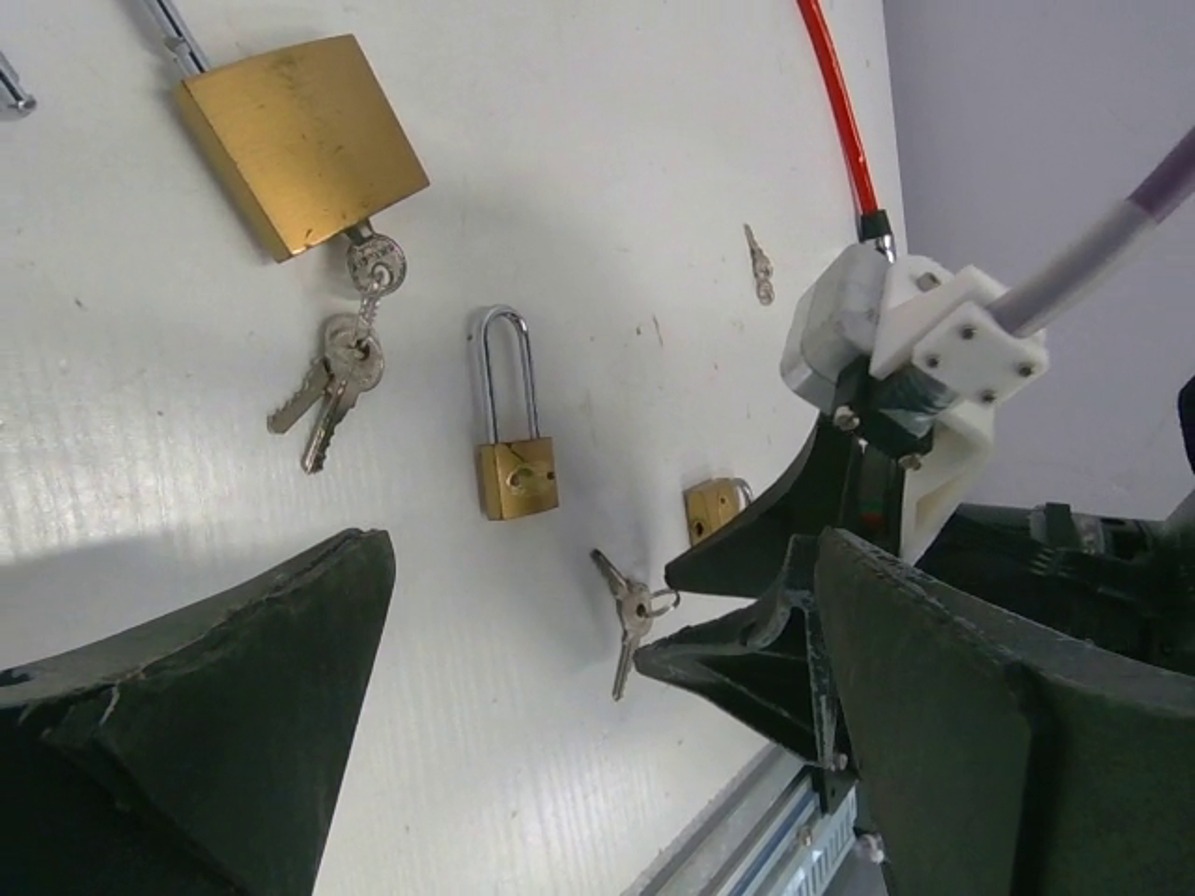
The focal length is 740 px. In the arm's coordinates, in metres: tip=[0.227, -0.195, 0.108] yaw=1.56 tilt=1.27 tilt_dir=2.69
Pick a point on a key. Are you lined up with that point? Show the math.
Key: at (355, 359)
Spot straight below the gripper: (334, 552)
Offset right in the picture ≈ -0.001 m
Offset up in the picture ≈ 0.055 m
Picture right, in the arm's axes = (cos(yaw), sin(yaw)) = (cos(1.56), sin(1.56)) = (0.011, 1.000)
Picture up, in the arm's axes = (-sin(yaw), cos(yaw)) = (-1.000, 0.011)
Move = offset right × picture right + offset up × picture up = -0.001 × (0.011, 1.000) + 0.055 × (-1.000, 0.011) = (-0.055, 0.000) m
New position = tip + move = (0.227, -0.195) + (-0.055, 0.000) = (0.172, -0.195) m
Length of the move = √((-0.055)² + 0.000²) = 0.055 m
Lined up (within 0.02 m)? 0.055 ≥ 0.02, so no
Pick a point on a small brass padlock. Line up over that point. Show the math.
Small brass padlock: at (716, 503)
Spot straight below the gripper: (334, 552)
Offset right in the picture ≈ 0.199 m
Offset up in the picture ≈ 0.031 m
Picture right, in the arm's axes = (cos(yaw), sin(yaw)) = (cos(1.56), sin(1.56)) = (0.011, 1.000)
Picture up, in the arm's axes = (-sin(yaw), cos(yaw)) = (-1.000, 0.011)
Move = offset right × picture right + offset up × picture up = 0.199 × (0.011, 1.000) + 0.031 × (-1.000, 0.011) = (-0.029, 0.199) m
New position = tip + move = (0.227, -0.195) + (-0.029, 0.199) = (0.198, 0.004) m
Length of the move = √((-0.029)² + 0.199²) = 0.201 m
Already lined up (within 0.02 m)? 0.201 ≥ 0.02, so no
